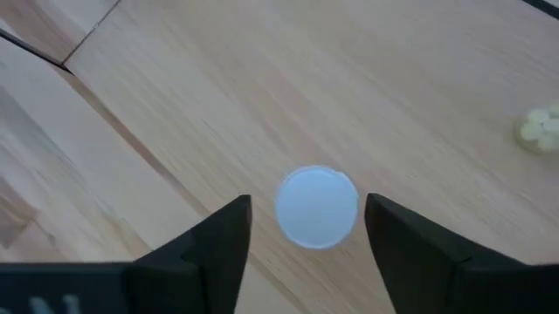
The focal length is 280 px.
1. Can the hand, opened 50 millimeters, get around the white-capped pink plastic bottle at column 316, row 207? Return JSON.
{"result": true}
2. Estimate how far from the lens the white-capped pink plastic bottle at column 316, row 207 is. Answer in millimetres. No need to be exact. Return JSON.
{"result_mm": 90}
